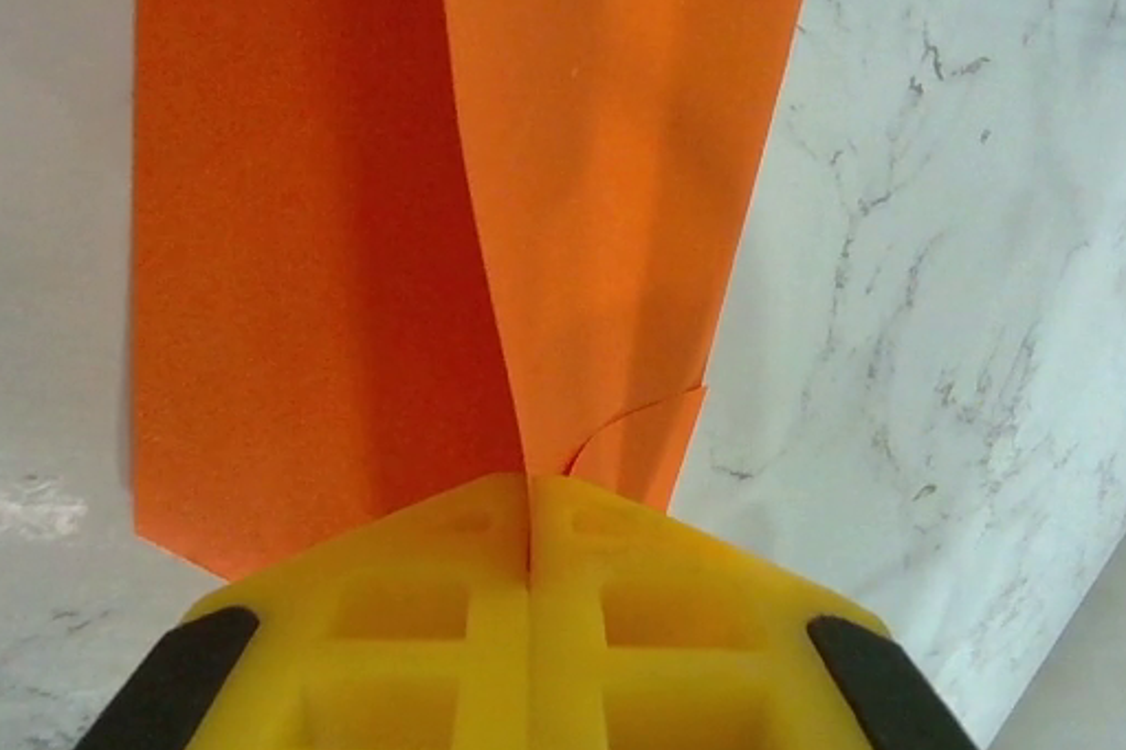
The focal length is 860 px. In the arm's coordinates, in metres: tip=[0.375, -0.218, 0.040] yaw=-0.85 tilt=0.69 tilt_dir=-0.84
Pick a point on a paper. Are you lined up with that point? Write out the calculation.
Paper: pixel (592, 62)
Spot straight below the gripper: (402, 403)
Offset right in the picture ≈ 0.032 m
Offset up in the picture ≈ 0.040 m
Picture right, in the arm's axes = (cos(yaw), sin(yaw)) = (cos(-0.85), sin(-0.85)) = (0.660, -0.751)
Picture up, in the arm's axes = (-sin(yaw), cos(yaw)) = (0.751, 0.660)
Move = offset right · picture right + offset up · picture up = 0.032 · (0.660, -0.751) + 0.040 · (0.751, 0.660) = (0.051, 0.002) m
Target = tip + move = (0.375, -0.218) + (0.051, 0.002) = (0.426, -0.216) m
Length of the move = √(0.051² + 0.002²) = 0.051 m
Lined up (within 0.02 m)? 0.051 ≥ 0.02, so no
